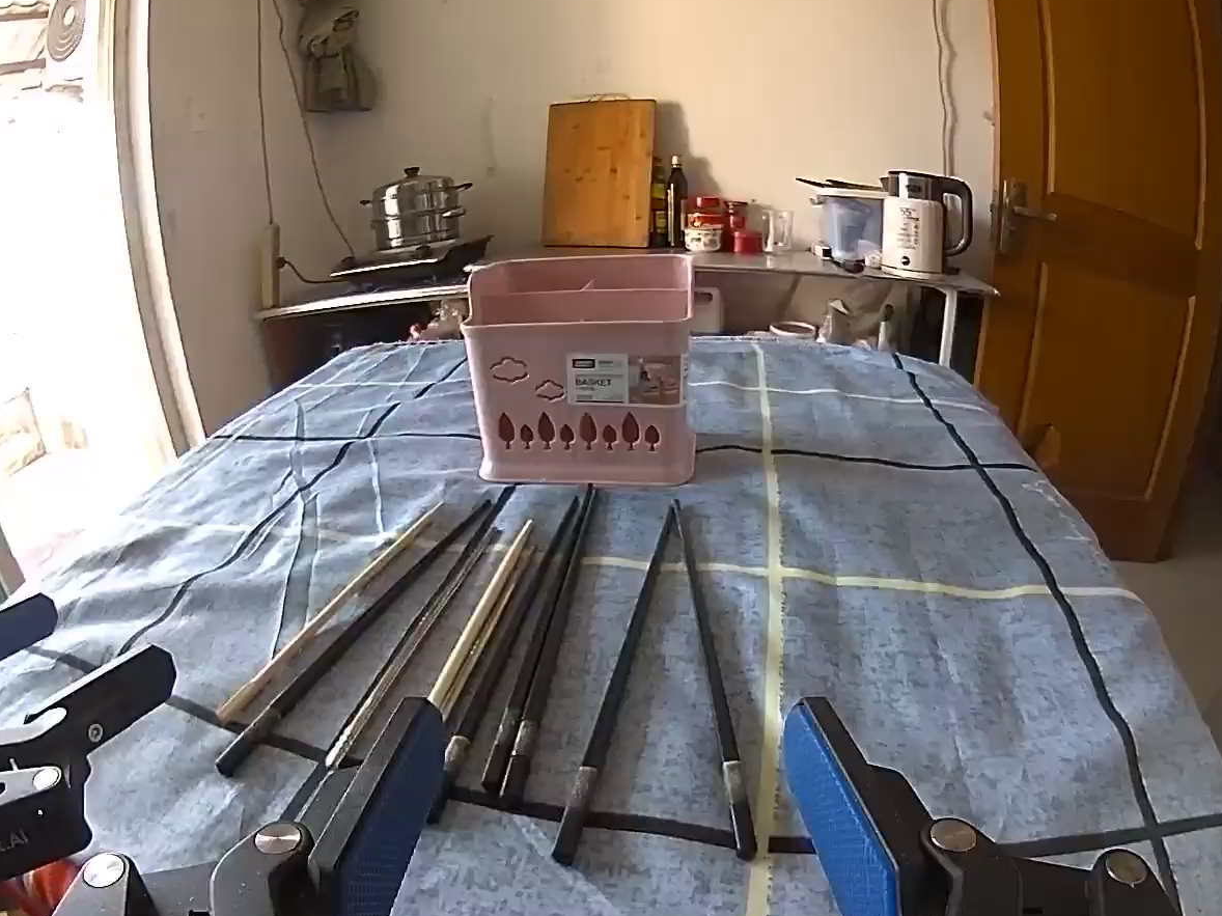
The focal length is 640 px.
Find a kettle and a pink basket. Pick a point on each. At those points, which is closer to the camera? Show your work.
Kettle: pixel (915, 200), depth ≈ 107.5 cm
Pink basket: pixel (575, 340), depth ≈ 37.5 cm
Depths: 37.5 < 107.5
Answer: pink basket
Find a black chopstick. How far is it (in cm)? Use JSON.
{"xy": [592, 761], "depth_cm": 22.5}
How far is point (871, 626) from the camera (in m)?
0.28
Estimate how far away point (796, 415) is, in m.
0.51
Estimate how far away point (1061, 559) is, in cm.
30.7
